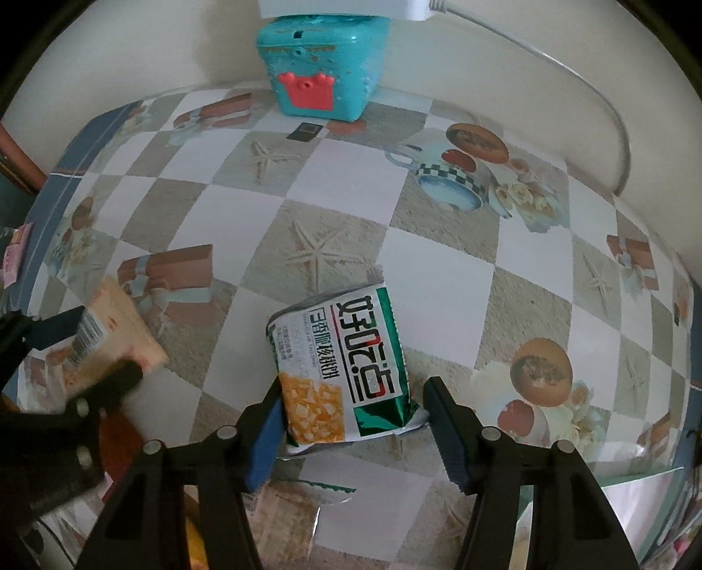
From the camera, how far is point [440, 518] in cm? Roughly is fine. -> 11
how far between point [211, 496] and point [440, 518]
[cm] Roughly is fine. -> 12
What depth does the camera see point [367, 257] at in cm? Roughly is fine. -> 14
Estimate the camera's range to point [332, 120]. [cm] Roughly is fine. -> 17
How far into the scene is point [369, 275], counting from the camera in cm? Roughly is fine. -> 14
